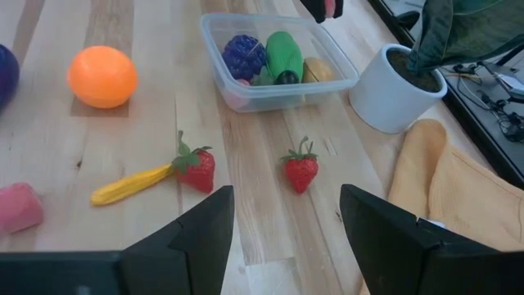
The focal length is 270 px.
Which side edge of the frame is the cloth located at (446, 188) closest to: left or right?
right
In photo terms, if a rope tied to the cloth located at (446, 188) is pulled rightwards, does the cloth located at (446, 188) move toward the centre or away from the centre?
away from the centre
